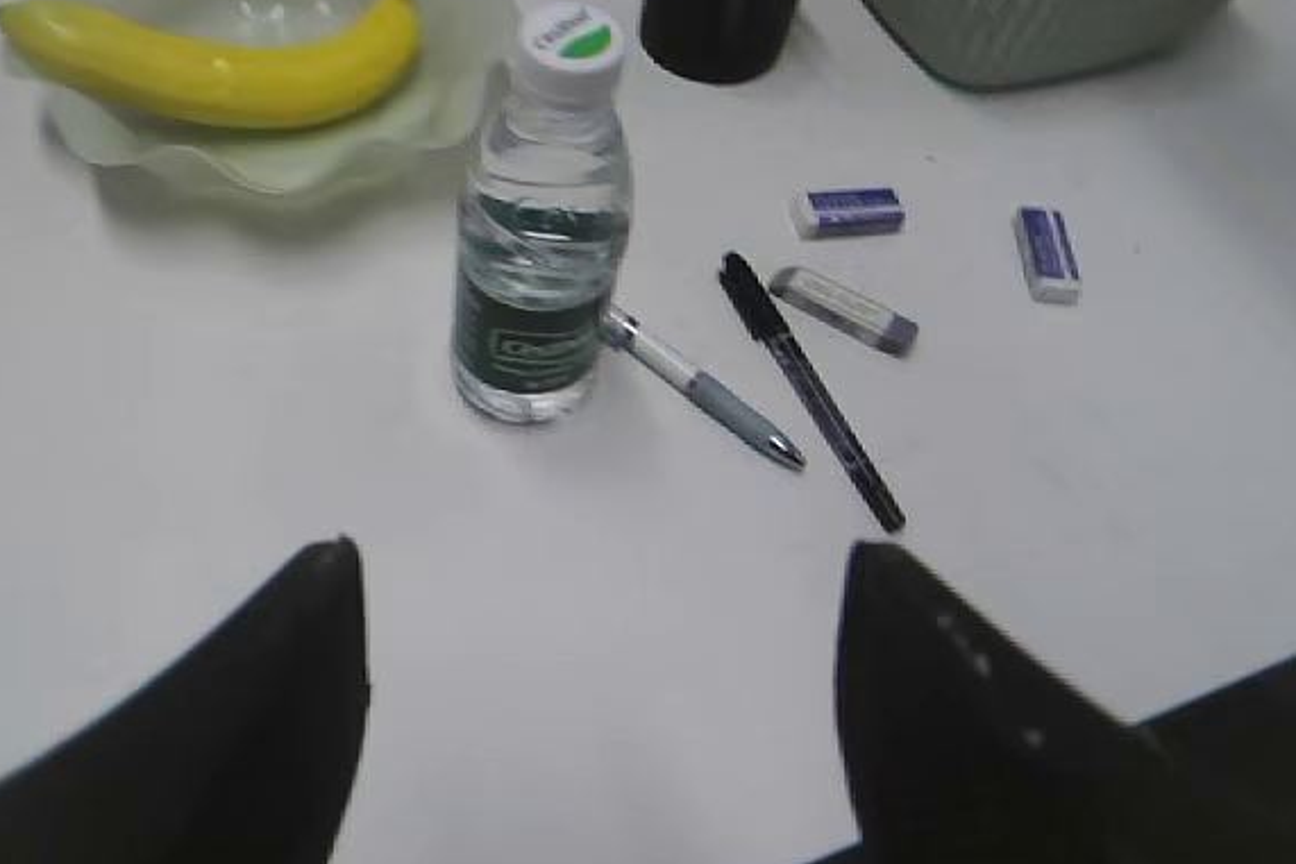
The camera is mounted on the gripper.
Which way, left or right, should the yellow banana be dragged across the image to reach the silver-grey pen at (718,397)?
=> Right.
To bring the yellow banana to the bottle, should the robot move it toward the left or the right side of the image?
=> Right.
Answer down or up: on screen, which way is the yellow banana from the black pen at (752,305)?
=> Up.
